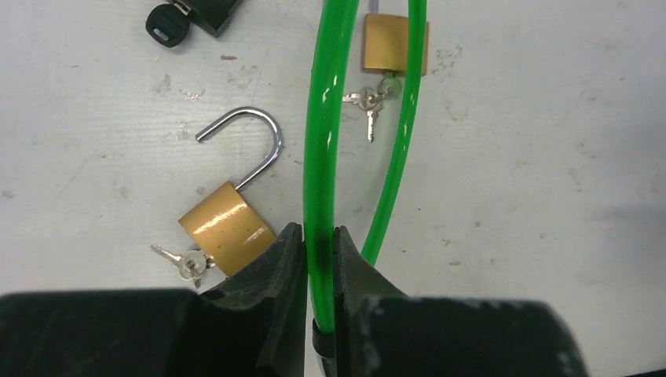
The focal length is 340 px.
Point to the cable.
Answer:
[323, 118]

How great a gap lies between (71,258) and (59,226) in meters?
0.026

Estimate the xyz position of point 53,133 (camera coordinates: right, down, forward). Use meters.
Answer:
(-0.210, -0.044, 0.254)

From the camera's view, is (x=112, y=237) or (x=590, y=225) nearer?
(x=112, y=237)

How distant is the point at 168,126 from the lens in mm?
270

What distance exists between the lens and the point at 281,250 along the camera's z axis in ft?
0.353

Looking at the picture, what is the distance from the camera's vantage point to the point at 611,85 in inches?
13.76

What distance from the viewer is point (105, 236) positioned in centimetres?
26.8

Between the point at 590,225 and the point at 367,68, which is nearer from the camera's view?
the point at 367,68

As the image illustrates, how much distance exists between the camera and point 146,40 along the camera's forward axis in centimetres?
26.0

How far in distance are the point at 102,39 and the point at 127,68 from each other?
0.026 metres

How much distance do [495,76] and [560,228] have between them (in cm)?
17.3

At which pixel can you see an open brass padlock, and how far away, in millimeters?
(224,228), 269 millimeters

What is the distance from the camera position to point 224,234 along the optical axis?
0.883 ft

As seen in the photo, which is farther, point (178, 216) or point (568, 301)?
point (568, 301)

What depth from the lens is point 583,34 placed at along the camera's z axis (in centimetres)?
33.8

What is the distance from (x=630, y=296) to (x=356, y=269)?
0.450 m

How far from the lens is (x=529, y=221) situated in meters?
0.345

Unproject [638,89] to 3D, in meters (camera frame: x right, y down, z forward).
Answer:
(0.327, -0.109, 0.357)
